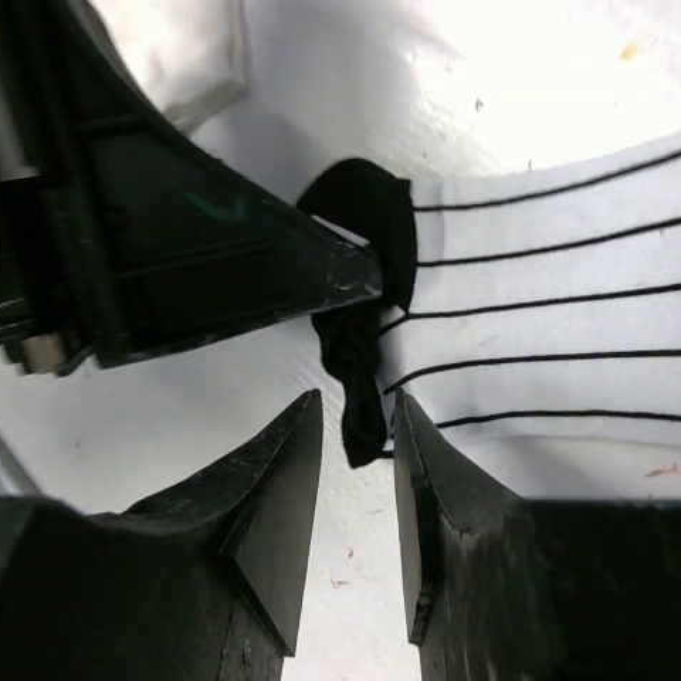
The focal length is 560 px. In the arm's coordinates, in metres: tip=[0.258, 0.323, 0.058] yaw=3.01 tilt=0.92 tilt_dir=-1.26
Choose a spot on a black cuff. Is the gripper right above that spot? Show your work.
Black cuff: at (356, 195)
Where the gripper would land: (428, 383)
Gap right in the image ≈ -0.024 m
Gap up in the image ≈ 0.063 m
Image right, in the arm's axes = (cos(yaw), sin(yaw)) = (cos(3.01), sin(3.01)) = (-0.991, 0.131)
Image up, in the arm's axes = (-sin(yaw), cos(yaw)) = (-0.131, -0.991)
Move = gap right · image right + gap up · image up = -0.024 · (-0.991, 0.131) + 0.063 · (-0.131, -0.991) = (0.016, -0.066) m
Goal = tip + move = (0.258, 0.323) + (0.016, -0.066) = (0.274, 0.257) m
Distance to move = √(0.016² + (-0.066)²) = 0.068 m
Lined up (within 0.02 m)? 0.068 ≥ 0.02, so no
